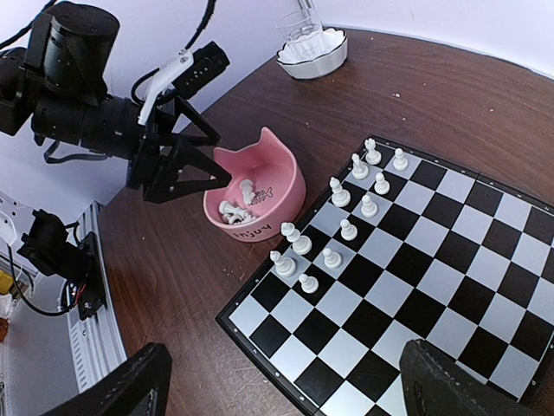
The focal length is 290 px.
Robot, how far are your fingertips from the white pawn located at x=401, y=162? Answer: ~25.5 centimetres.
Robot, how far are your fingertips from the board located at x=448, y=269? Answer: ~18.8 centimetres.
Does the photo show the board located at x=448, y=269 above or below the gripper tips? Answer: Above.
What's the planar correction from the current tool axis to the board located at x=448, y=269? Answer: Right 13.9 centimetres, down 4.9 centimetres.
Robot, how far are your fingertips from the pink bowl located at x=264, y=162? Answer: ~32.7 centimetres.
